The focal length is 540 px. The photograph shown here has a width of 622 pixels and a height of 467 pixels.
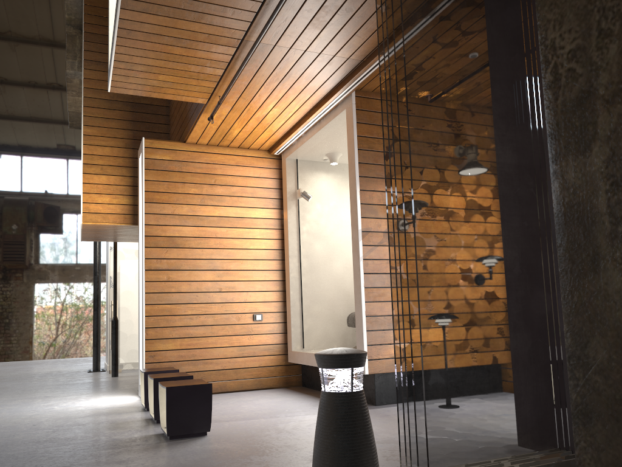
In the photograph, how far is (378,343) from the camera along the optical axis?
5.04 m

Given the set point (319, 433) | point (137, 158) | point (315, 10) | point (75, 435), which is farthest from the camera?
point (137, 158)

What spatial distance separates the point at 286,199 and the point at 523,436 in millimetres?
4845

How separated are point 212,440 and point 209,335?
8.71ft

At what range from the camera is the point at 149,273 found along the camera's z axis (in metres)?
6.28

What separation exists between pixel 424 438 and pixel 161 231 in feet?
15.5

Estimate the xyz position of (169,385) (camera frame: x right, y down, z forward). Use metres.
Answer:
(-1.07, 0.95, 4.07)

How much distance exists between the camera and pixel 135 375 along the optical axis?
30.5 feet

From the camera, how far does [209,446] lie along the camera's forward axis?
12.2 feet

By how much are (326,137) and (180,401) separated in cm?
349

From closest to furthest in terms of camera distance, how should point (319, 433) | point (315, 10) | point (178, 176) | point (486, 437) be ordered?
point (486, 437) → point (319, 433) → point (315, 10) → point (178, 176)

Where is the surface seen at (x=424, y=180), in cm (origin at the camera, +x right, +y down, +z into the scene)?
(52, -37, 247)

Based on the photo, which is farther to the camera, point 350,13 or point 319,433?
point 350,13

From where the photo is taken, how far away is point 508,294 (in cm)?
259

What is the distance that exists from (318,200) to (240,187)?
1032 mm

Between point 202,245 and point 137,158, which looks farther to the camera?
point 137,158

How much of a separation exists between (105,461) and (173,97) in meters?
3.43

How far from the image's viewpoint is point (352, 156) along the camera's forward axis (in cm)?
522

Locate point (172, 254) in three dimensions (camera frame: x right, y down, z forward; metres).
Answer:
(-1.65, -0.07, 6.41)

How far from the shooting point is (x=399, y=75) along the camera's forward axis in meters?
2.58

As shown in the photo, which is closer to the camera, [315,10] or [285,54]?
[315,10]

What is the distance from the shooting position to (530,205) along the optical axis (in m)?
2.71

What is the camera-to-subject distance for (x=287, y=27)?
4.13 metres
